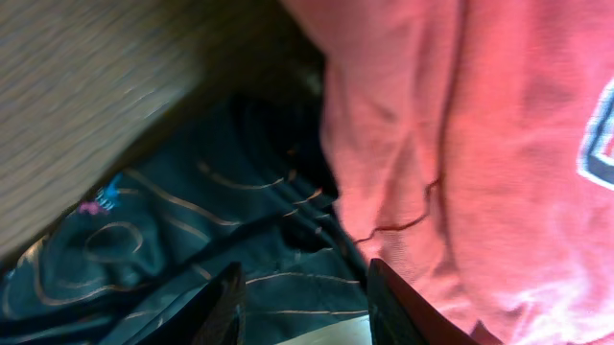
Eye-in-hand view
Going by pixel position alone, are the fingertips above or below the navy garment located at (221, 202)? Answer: Below
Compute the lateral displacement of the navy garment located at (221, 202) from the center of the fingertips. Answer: Left 1.4 inches
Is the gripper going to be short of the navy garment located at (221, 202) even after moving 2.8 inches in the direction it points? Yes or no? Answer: No
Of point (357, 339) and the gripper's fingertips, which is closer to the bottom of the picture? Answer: Point (357, 339)
